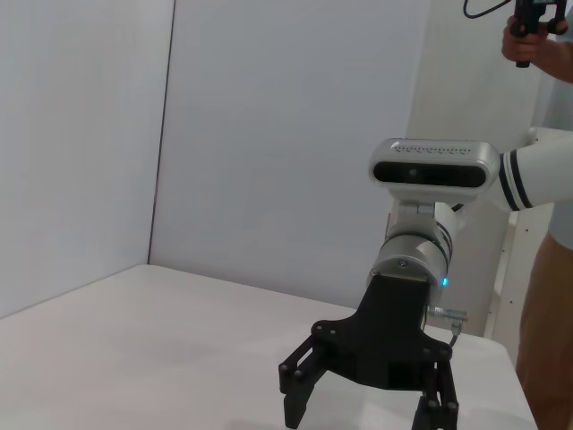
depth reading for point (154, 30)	81 centimeters
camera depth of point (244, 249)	88 centimeters
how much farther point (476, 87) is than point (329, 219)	129 centimeters
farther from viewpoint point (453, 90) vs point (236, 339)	Point (453, 90)
